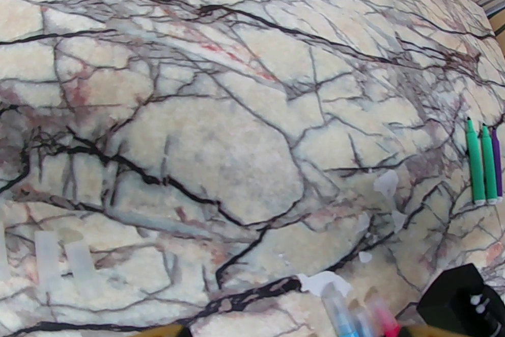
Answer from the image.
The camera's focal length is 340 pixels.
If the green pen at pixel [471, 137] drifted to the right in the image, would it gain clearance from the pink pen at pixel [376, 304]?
yes
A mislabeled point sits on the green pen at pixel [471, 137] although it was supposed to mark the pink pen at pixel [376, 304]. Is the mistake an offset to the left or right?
right
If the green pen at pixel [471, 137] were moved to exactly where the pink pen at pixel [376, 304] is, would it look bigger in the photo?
yes
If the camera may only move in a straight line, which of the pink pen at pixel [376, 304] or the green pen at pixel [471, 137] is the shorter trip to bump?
the pink pen
